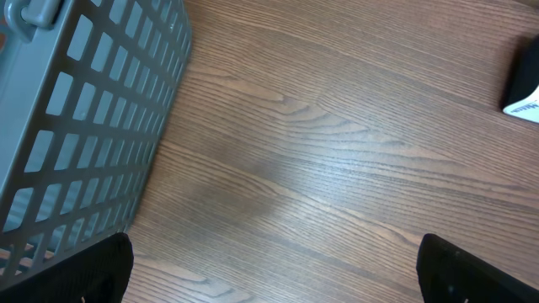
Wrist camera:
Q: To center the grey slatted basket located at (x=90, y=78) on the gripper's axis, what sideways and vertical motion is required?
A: The gripper is lined up with the grey slatted basket once it moves 12.1 cm to the left and 3.6 cm up.
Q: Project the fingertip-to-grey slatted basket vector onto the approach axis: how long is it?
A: Counting only the direction the gripper points, the grey slatted basket is ahead of the jaw tips by 11.6 cm.
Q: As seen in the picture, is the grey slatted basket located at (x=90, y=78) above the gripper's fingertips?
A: Yes.
